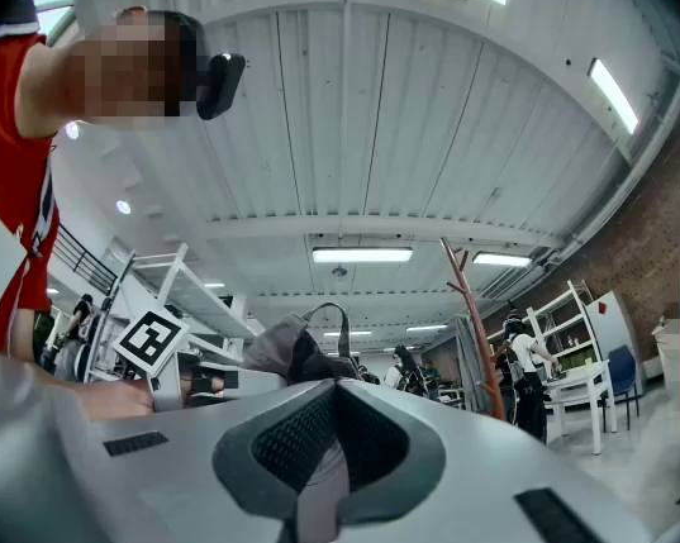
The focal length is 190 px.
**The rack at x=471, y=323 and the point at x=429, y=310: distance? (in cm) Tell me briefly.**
About 433cm apart.

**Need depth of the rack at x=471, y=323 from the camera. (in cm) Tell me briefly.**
About 62cm.

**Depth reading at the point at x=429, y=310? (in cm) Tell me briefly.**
About 449cm from the camera.

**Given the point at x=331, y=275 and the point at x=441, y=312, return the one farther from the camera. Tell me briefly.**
The point at x=441, y=312 is deeper.

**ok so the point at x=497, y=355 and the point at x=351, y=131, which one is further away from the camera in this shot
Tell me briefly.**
My answer is the point at x=351, y=131.

